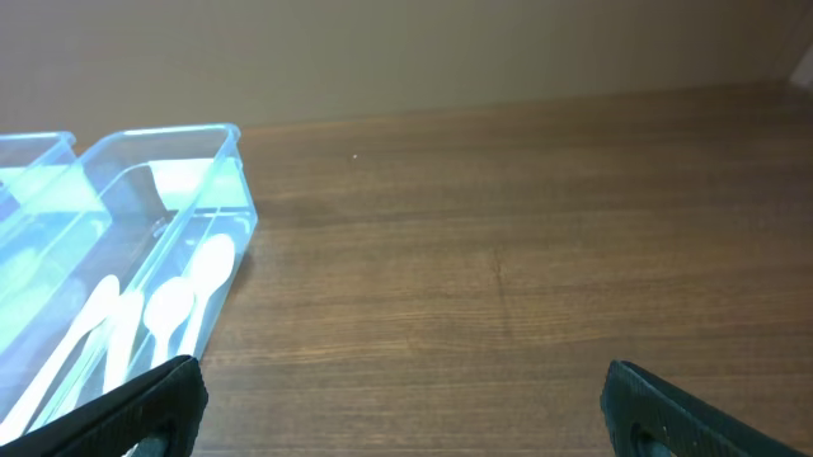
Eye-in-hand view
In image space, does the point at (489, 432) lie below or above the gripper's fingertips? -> Below
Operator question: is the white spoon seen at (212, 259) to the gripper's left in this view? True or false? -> True
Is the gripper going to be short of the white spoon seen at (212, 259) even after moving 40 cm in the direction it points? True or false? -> False
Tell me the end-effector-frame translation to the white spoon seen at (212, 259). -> Left 16.8 cm, then down 10.4 cm, then forward 24.3 cm
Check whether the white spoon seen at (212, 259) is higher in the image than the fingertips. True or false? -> True
